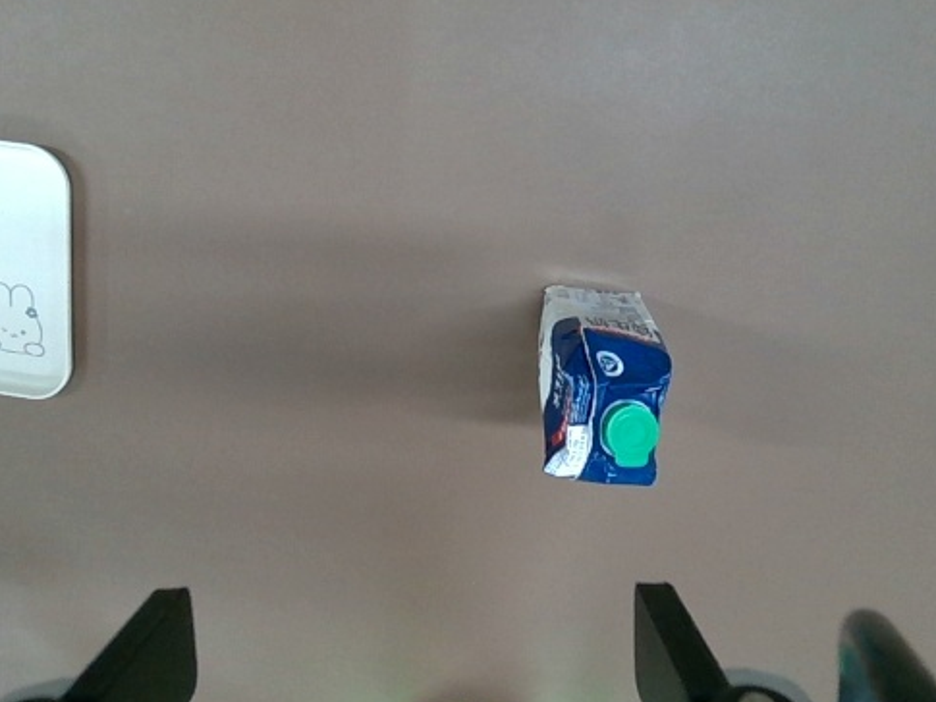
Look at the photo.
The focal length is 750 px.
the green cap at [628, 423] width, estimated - 1.3 inches
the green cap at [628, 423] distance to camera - 16.4 inches
